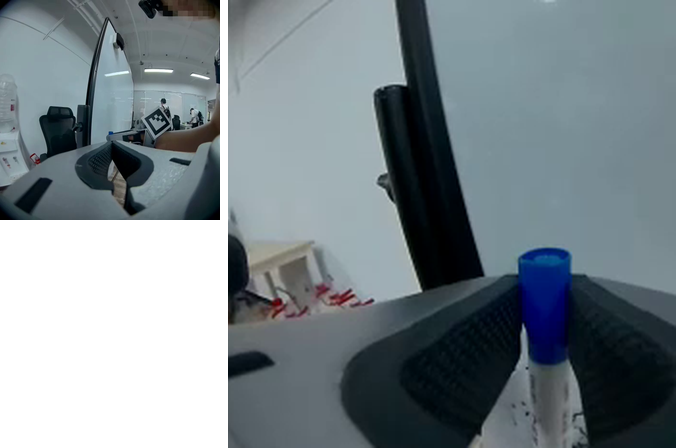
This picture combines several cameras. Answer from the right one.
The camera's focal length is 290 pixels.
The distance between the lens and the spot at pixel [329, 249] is 81.5 inches.
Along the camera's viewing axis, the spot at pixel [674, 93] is 3.3 inches out.
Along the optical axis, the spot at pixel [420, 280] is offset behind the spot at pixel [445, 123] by 1.3 inches.
